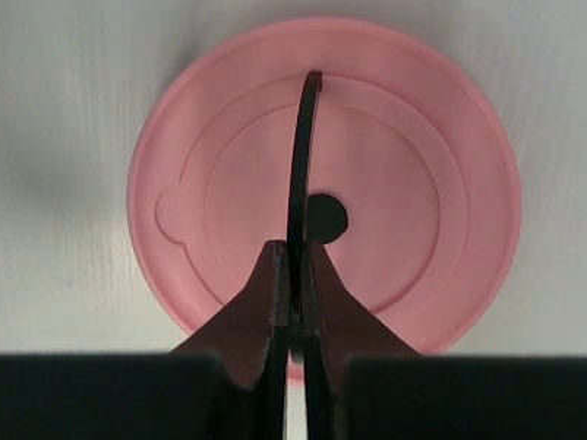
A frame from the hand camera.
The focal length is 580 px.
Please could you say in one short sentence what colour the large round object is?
The large round object is pink.
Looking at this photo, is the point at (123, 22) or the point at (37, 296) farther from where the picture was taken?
the point at (37, 296)
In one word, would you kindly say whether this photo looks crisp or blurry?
Blurry
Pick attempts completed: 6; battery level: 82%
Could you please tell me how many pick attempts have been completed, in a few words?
6 pick attempts
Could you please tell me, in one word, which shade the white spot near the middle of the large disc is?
Black
